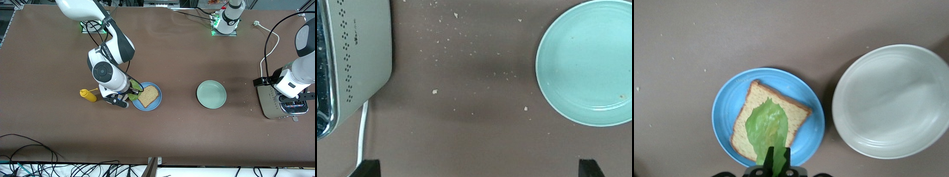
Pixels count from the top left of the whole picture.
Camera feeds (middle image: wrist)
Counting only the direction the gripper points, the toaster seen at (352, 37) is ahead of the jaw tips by 9.3 inches.
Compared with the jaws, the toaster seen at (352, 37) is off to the left.
